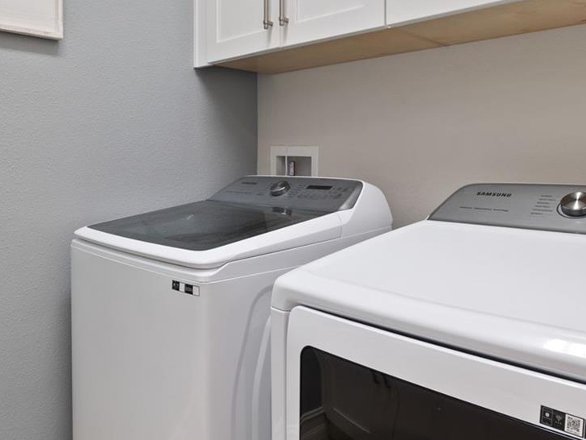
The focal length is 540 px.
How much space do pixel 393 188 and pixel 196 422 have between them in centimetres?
90

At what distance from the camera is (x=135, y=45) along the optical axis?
1699 millimetres

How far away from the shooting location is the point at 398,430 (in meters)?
0.79

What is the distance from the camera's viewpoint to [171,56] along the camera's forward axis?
1.79m

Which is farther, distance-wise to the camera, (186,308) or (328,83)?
(328,83)

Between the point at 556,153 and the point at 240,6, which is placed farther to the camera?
the point at 240,6

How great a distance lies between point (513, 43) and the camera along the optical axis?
4.58 feet

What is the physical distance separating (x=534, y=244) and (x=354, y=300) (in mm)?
411

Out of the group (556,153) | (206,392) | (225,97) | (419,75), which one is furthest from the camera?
(225,97)

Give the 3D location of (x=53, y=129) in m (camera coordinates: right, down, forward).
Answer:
(-0.70, -0.27, 1.56)

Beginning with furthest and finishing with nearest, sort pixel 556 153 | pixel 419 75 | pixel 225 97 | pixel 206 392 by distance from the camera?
pixel 225 97, pixel 419 75, pixel 556 153, pixel 206 392

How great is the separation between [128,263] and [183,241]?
15 cm

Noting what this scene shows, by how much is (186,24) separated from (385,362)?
144 centimetres

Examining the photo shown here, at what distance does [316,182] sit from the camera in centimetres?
159

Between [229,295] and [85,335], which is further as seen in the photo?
[85,335]

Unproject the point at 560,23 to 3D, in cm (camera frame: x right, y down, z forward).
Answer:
(64, -48, 127)

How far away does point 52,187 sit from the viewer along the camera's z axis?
1585 mm

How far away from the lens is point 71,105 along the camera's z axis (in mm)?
1589

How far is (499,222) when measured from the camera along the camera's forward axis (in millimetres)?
1182

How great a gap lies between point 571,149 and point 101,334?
1258mm

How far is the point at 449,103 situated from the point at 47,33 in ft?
3.83

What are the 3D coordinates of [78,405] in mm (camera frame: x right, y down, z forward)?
(-603, 509, 1583)

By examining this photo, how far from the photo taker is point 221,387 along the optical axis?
1148 millimetres
